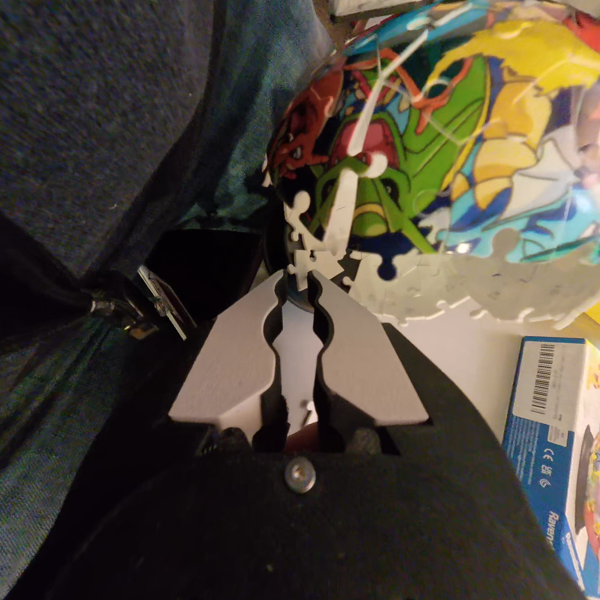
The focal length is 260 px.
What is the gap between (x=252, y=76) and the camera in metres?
0.182

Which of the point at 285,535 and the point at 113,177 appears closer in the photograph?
the point at 285,535

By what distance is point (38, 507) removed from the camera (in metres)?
0.129

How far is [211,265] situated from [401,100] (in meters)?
0.231

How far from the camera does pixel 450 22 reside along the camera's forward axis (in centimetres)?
6.3

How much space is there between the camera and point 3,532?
4.80 inches

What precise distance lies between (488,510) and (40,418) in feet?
0.610

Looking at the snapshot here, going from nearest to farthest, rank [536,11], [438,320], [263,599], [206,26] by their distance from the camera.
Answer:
[263,599] < [536,11] < [206,26] < [438,320]

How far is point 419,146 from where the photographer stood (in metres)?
0.063

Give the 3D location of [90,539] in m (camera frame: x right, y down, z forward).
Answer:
(-0.034, 0.039, 0.042)

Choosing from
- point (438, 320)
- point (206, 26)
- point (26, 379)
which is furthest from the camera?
point (438, 320)

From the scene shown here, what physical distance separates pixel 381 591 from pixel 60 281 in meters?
0.087

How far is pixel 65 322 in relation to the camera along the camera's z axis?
86 millimetres

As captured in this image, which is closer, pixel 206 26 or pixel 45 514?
pixel 206 26

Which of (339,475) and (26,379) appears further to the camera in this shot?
(26,379)

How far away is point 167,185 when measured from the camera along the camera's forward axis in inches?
5.19

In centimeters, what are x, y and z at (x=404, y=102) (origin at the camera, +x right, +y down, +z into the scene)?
(2.6, -4.9, 6.4)

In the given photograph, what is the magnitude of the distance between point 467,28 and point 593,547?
0.354 meters

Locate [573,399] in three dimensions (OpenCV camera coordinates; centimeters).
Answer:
(23.2, 8.4, 22.0)

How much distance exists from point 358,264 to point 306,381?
106 millimetres

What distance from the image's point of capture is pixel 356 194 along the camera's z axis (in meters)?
0.070

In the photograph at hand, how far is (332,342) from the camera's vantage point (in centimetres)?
8.6

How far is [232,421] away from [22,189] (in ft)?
0.209
